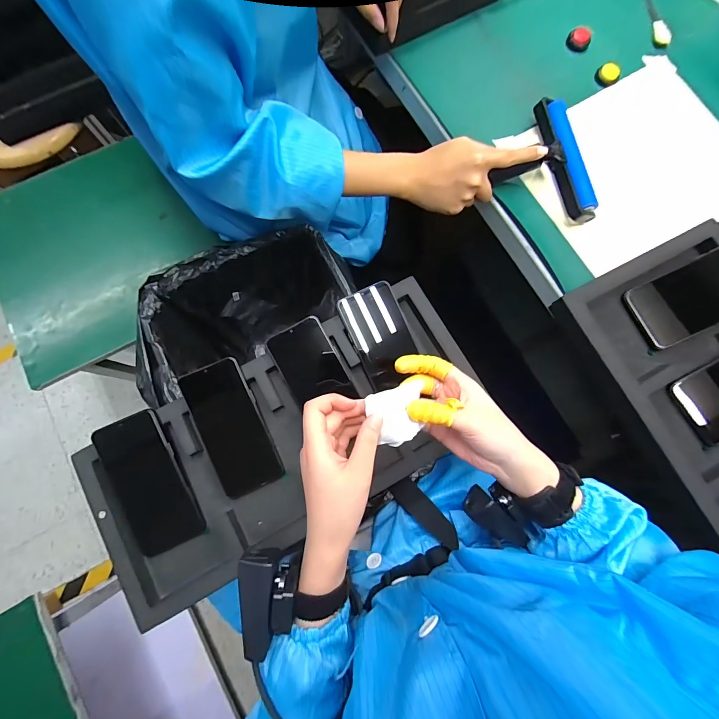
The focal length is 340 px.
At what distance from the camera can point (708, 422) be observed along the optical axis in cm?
90.1

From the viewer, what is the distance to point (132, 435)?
41.0 cm

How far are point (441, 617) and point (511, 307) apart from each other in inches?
40.82

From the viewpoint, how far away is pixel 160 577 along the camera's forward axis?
0.406 metres

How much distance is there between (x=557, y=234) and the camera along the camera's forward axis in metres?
0.433

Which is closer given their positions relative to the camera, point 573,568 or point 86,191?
point 573,568

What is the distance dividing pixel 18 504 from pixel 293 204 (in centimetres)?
129.2

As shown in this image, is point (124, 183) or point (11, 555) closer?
point (124, 183)

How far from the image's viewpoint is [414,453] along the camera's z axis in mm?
430

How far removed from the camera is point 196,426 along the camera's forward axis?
425 mm

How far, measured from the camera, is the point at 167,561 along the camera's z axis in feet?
1.351

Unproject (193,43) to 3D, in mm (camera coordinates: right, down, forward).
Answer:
(-126, -240, 259)

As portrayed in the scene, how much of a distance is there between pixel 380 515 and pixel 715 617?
1.096ft

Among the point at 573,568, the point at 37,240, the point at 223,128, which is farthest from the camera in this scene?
the point at 37,240

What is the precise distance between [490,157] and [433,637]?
47.0 centimetres

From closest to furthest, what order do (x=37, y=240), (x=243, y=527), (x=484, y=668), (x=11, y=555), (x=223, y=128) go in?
(x=484, y=668) → (x=223, y=128) → (x=243, y=527) → (x=37, y=240) → (x=11, y=555)

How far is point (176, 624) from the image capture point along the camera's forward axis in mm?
951

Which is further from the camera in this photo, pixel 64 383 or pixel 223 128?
pixel 64 383

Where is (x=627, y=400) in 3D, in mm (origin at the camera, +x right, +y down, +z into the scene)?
(284, 43, 360)

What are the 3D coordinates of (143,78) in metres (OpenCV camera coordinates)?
(-0.169, -0.221, 0.267)

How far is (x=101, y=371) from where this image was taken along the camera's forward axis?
2.223 ft

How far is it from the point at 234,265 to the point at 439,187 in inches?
13.66

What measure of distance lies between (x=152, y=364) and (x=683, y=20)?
3.249 feet
